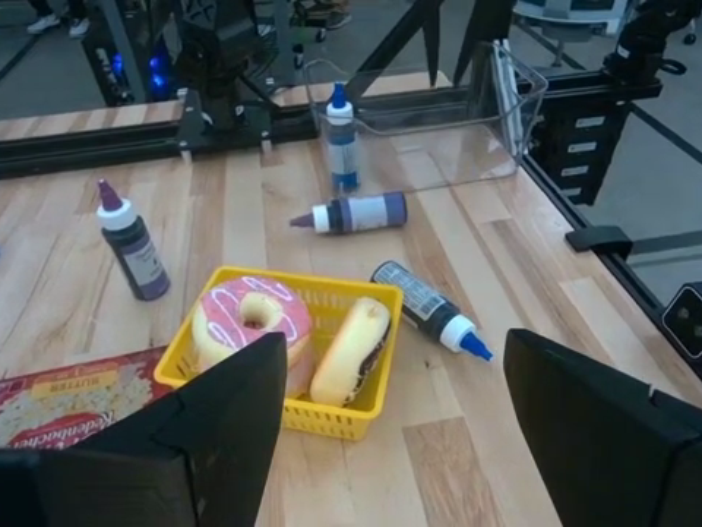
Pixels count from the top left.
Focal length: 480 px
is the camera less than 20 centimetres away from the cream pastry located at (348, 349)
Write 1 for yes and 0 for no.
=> 0
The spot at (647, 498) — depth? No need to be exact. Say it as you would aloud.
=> six centimetres
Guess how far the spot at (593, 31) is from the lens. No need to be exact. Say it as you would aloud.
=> two hundred forty-one centimetres
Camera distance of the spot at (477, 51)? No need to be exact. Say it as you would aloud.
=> sixty-four centimetres
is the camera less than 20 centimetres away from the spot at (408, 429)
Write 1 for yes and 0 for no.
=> 0
